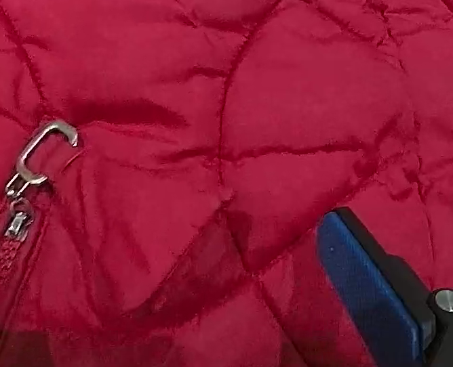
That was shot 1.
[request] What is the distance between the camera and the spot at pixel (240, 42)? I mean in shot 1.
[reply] 13.9 centimetres.
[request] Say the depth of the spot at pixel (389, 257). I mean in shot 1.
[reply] 9.5 centimetres.
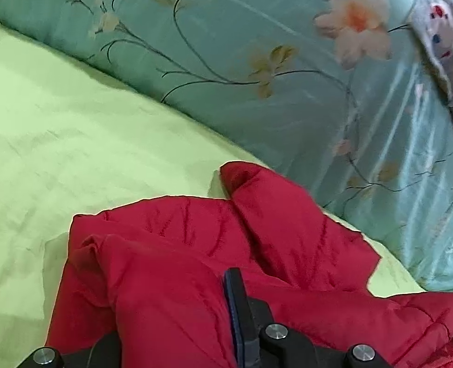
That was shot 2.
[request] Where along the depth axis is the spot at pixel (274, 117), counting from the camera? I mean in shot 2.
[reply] 33.9 centimetres.
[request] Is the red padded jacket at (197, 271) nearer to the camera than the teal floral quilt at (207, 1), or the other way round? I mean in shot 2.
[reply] The red padded jacket.
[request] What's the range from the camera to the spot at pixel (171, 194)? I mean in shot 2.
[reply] 27.9 centimetres.
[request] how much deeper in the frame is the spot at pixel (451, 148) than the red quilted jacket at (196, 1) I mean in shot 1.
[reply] 2.2 centimetres.
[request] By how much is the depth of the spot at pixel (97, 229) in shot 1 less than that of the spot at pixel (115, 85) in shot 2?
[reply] 19.0 centimetres.
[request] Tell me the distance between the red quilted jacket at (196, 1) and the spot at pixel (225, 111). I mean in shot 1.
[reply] 4.2 centimetres.
